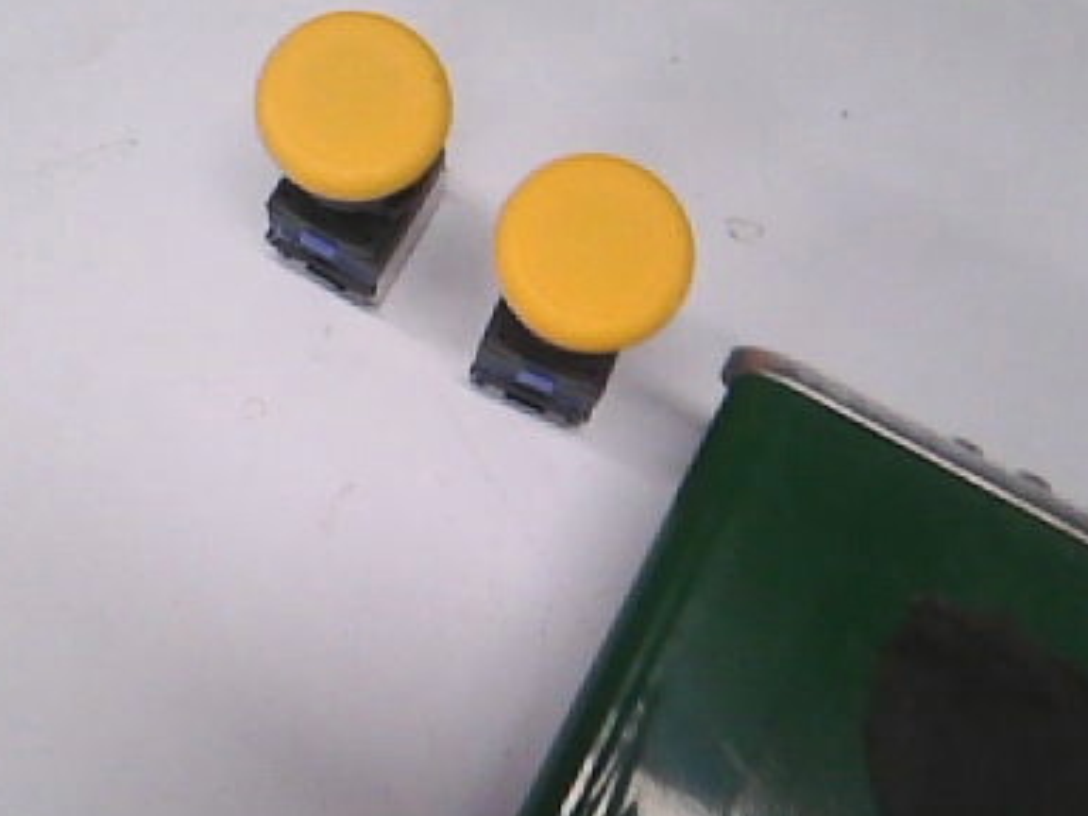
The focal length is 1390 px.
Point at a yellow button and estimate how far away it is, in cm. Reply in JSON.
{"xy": [355, 103], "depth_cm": 26.7}
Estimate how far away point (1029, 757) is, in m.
0.089
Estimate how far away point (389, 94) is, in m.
0.267
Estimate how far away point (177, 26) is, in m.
0.351
